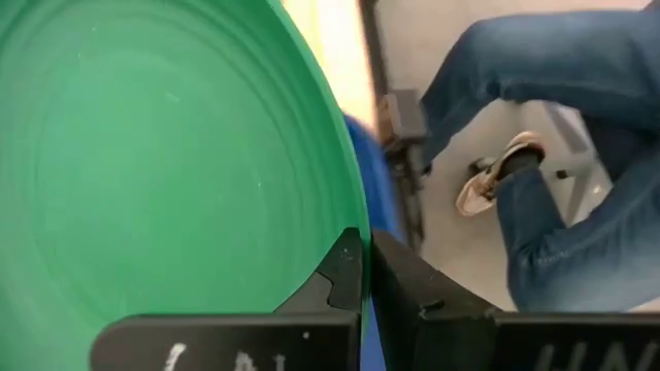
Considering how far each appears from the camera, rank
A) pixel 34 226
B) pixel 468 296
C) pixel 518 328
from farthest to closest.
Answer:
pixel 34 226
pixel 468 296
pixel 518 328

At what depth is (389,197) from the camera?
29.8 cm

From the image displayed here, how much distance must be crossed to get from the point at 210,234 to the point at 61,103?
8.1 cm

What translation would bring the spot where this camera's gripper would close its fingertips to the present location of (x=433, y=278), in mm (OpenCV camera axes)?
(11, 0, -40)

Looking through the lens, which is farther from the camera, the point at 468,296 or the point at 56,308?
the point at 56,308

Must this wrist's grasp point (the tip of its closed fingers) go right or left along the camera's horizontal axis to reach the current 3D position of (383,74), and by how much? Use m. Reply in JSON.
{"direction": "right", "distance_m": 0.044}

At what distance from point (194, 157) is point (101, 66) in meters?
0.050

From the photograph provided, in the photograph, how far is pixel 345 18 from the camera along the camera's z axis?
371 mm

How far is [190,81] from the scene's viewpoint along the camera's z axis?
4.96 inches

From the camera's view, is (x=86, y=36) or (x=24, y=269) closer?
(x=86, y=36)

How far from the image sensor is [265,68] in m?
0.116

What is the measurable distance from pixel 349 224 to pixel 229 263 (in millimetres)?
58

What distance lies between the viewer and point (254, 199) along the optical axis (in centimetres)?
13.1

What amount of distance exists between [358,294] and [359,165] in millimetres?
251

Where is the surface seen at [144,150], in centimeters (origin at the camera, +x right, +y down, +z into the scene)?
(-7.6, -1.5, 13.4)

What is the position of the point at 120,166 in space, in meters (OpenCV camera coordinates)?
(-0.088, -0.009, 0.137)

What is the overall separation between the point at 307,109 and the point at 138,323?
0.089 metres

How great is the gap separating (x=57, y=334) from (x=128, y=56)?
132 millimetres

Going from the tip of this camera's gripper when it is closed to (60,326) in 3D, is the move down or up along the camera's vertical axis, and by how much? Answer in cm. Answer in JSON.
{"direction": "down", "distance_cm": 4.5}

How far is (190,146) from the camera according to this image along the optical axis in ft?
0.431

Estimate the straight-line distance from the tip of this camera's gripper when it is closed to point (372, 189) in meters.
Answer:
0.196

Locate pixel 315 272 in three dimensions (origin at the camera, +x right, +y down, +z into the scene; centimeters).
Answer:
(-0.4, 1.8, 7.4)

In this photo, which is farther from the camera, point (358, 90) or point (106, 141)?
point (358, 90)

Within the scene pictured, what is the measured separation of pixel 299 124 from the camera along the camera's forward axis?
11.7cm

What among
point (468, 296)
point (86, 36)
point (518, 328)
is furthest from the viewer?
point (86, 36)

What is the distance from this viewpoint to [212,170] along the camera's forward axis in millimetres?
132

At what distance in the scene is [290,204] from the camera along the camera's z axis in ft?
0.415
